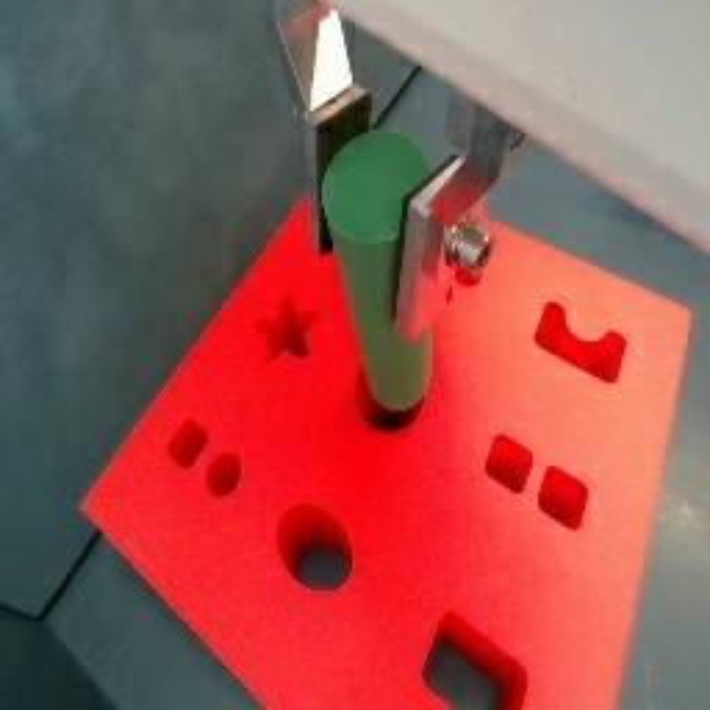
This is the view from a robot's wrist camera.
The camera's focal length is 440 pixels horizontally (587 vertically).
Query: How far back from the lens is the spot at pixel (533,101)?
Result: It's roughly 6.6 centimeters from the lens.
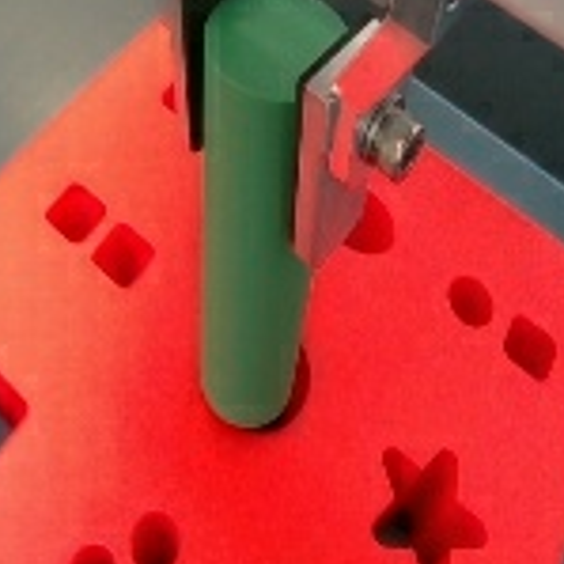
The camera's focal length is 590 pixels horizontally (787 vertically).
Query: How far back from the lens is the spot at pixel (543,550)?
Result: It's roughly 19.8 centimeters from the lens.
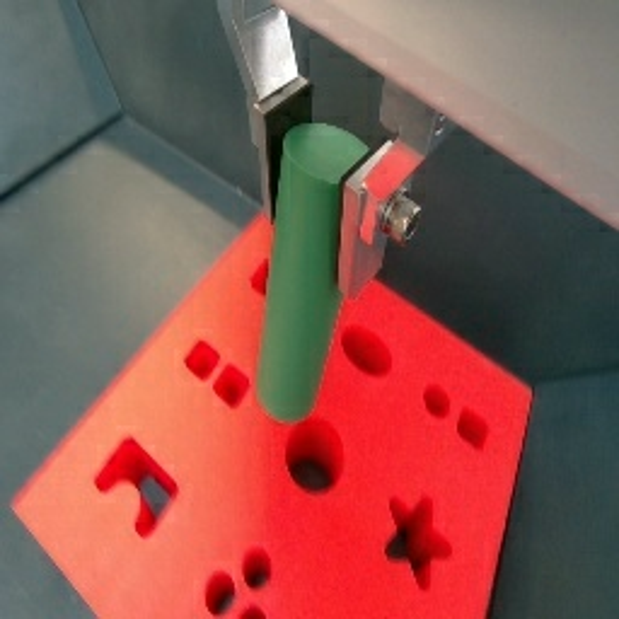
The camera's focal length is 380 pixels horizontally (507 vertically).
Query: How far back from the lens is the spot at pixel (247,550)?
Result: It's roughly 19.9 centimeters from the lens.
